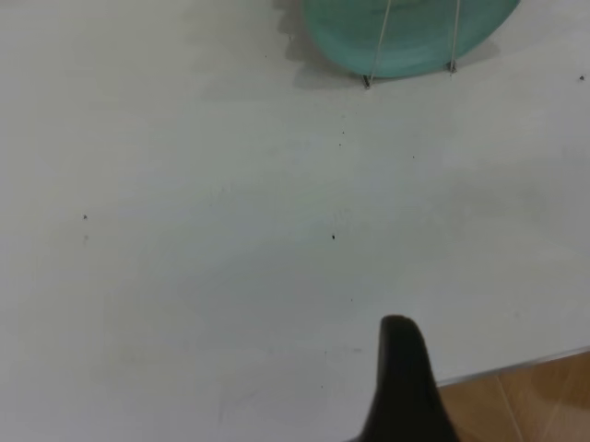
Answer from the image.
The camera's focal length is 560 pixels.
### From the camera's point of view, is the spot at (434, 116) or the spot at (548, 235) farther away? Answer in a sentence.
Of the spot at (548, 235) and the spot at (434, 116), the more remote from the camera is the spot at (434, 116).

### Camera distance of the spot at (392, 109)? Use centimeters. Answer in a sentence.
The distance from the camera to the spot at (392, 109) comes out to 50.1 cm.

### So how far away from us is the spot at (370, 280) in this picture? Use centimeters. Answer in a sentence.
The estimated depth of the spot at (370, 280) from the camera is 41.6 cm.

### Does the camera see the spot at (50, 239) from a shorter distance than the spot at (246, 28)?
yes

### Tell me if the spot at (435, 146) is beyond 87 cm from the camera.
no

### Please estimate how far the spot at (548, 235) lies from the spot at (434, 116). Use centimeters. Answer in a sentence.
From the spot at (548, 235) to the spot at (434, 116) it is 14.1 cm.

